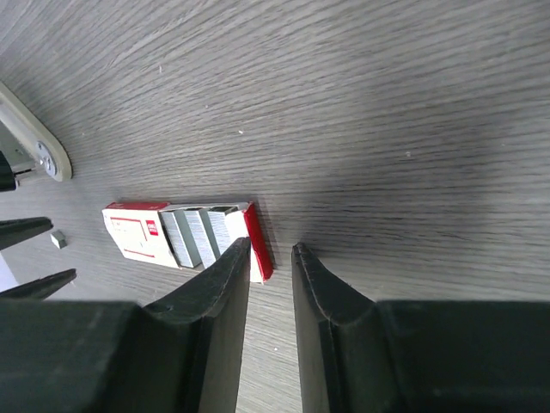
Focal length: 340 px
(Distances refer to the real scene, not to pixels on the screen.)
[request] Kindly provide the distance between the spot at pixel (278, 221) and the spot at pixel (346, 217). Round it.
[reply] 3 centimetres.
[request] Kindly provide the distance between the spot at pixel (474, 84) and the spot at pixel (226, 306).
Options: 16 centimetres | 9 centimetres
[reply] 9 centimetres
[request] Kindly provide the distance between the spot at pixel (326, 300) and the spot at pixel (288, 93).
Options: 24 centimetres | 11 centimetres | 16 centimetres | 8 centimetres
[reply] 8 centimetres
